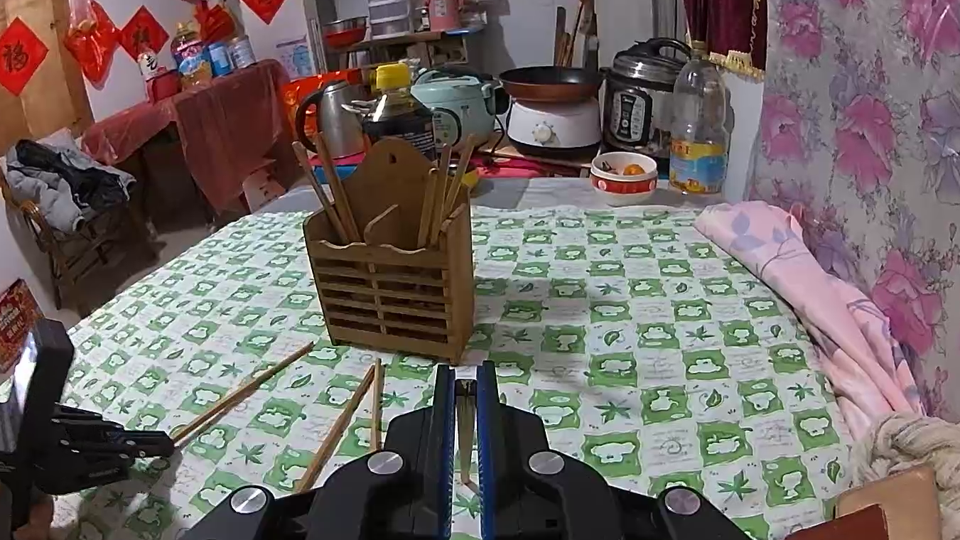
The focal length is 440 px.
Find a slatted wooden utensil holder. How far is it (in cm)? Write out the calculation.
Pixel: (389, 294)
Edge pixels: (385, 138), (391, 350)
Span in the image = √((391 - 385)² + (350 - 138)²) = 212 px
Real span ≈ 20.3 cm
Depth = focal length · real span / span in the image = 440 · 20.3 / 212 = 42.1 cm
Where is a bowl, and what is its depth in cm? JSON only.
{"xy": [622, 188], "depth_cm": 69.4}
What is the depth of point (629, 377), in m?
0.36
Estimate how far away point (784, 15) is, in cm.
41.8
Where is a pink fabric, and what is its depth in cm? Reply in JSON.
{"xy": [831, 307], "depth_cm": 34.1}
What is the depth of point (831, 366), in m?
0.31
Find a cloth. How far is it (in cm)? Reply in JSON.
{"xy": [598, 307], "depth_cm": 46.1}
